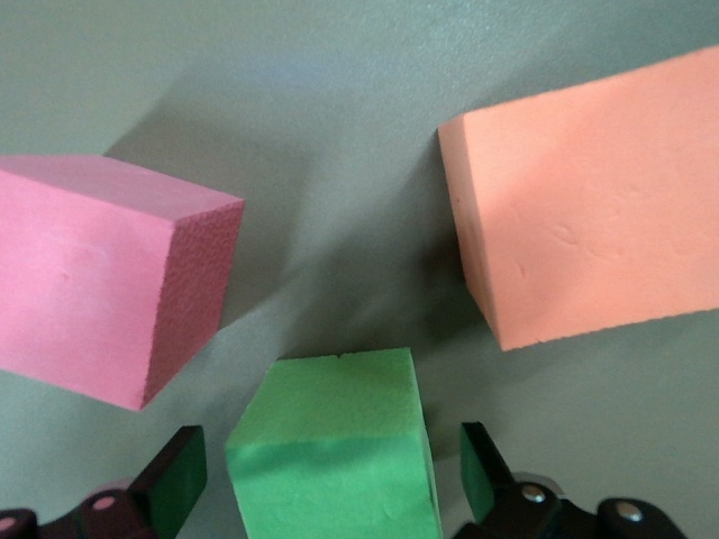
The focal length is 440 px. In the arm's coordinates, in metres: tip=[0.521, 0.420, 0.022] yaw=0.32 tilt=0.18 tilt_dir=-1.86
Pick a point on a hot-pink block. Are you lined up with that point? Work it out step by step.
Hot-pink block: at (116, 247)
Spot straight below the gripper: (333, 429)
Error right in the picture ≈ -0.050 m
Error up in the picture ≈ 0.078 m
Picture right, in the arm's axes = (cos(yaw), sin(yaw)) = (cos(0.32), sin(0.32)) = (0.949, 0.315)
Picture up, in the arm's axes = (-sin(yaw), cos(yaw)) = (-0.315, 0.949)
Move = error right · picture right + error up · picture up = -0.050 · (0.949, 0.315) + 0.078 · (-0.315, 0.949) = (-0.072, 0.058) m
New position = tip + move = (0.521, 0.420) + (-0.072, 0.058) = (0.449, 0.478) m
Length of the move = √((-0.072)² + 0.058²) = 0.092 m
Lined up (within 0.02 m)? 0.092 ≥ 0.02, so no
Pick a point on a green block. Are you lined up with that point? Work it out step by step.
Green block: at (328, 448)
Spot straight below the gripper: (333, 429)
Error right in the picture ≈ 0.004 m
Error up in the picture ≈ 0.019 m (measured parallel to the ground, though from here the point appears below the landing spot)
Picture right, in the arm's axes = (cos(yaw), sin(yaw)) = (cos(0.32), sin(0.32)) = (0.949, 0.315)
Picture up, in the arm's axes = (-sin(yaw), cos(yaw)) = (-0.315, 0.949)
Move = error right · picture right + error up · picture up = 0.004 · (0.949, 0.315) + 0.019 · (-0.315, 0.949) = (-0.002, 0.019) m
New position = tip + move = (0.521, 0.420) + (-0.002, 0.019) = (0.519, 0.439) m
Length of the move = √((-0.002)² + 0.019²) = 0.019 m
Lined up (within 0.02 m)? 0.019 < 0.02, so yes
